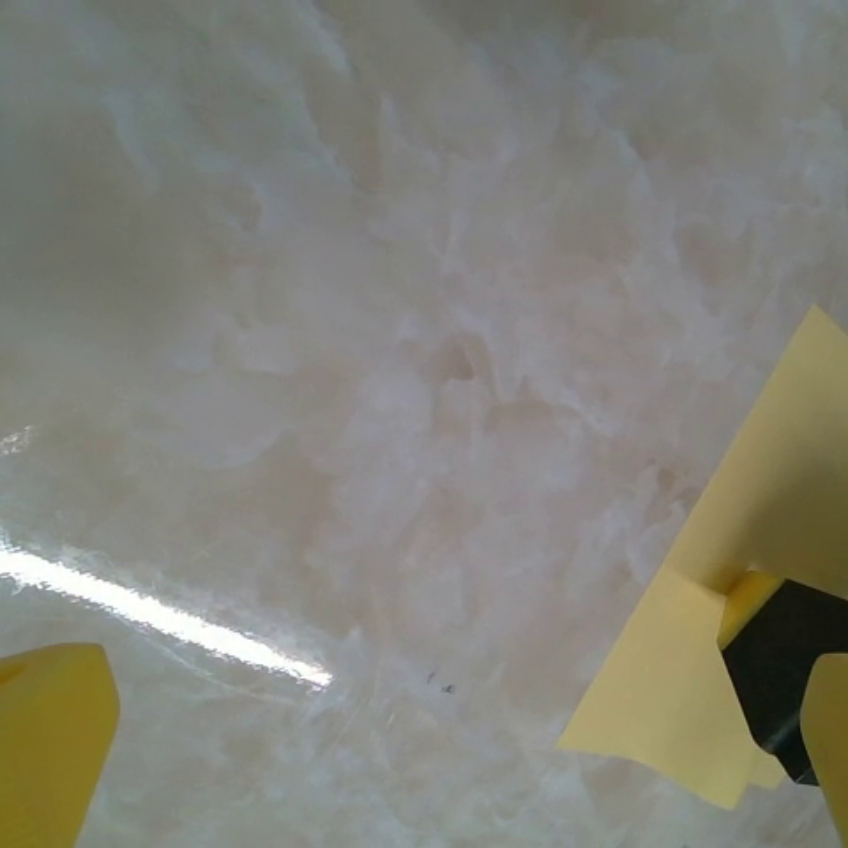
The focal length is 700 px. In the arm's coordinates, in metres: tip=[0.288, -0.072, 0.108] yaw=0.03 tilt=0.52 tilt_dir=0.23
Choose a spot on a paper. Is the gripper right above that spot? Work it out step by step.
Paper: at (838, 490)
Where the gripper would land: (271, 447)
Gap right in the image ~ 0.233 m
Gap up in the image ~ -0.061 m
Image right, in the arm's axes = (cos(yaw), sin(yaw)) = (cos(0.03), sin(0.03)) = (1.000, 0.030)
Image up, in the arm's axes = (-sin(yaw), cos(yaw)) = (-0.030, 1.000)
Move = gap right * image right + gap up * image up = 0.233 * (1.000, 0.030) + (-0.061) * (-0.030, 1.000) = (0.235, -0.054) m
Target = tip + move = (0.288, -0.072) + (0.235, -0.054) = (0.523, -0.126) m
Distance to move = sqrt(0.235**2 + (-0.054)**2) = 0.241 m
Lined up (within 0.02 m)? 0.241 >= 0.02, so no
